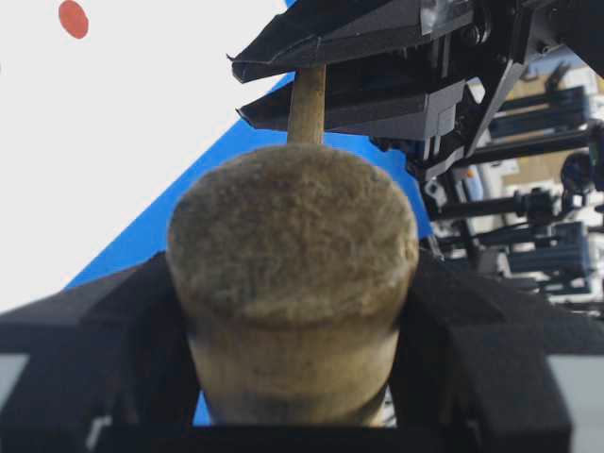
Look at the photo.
the point at (215, 91) distance from lens (m):
0.44
closer to viewer the point at (100, 212) vs the point at (501, 406):
point at (501, 406)
dist the point at (546, 334) to the point at (33, 322) (m):
0.08
distance between the point at (145, 284) and the point at (532, 431) (m):
0.07
3D dist the point at (215, 91) to the point at (501, 406) (m):
0.39
the point at (532, 431) z distance from camera (m):
0.08
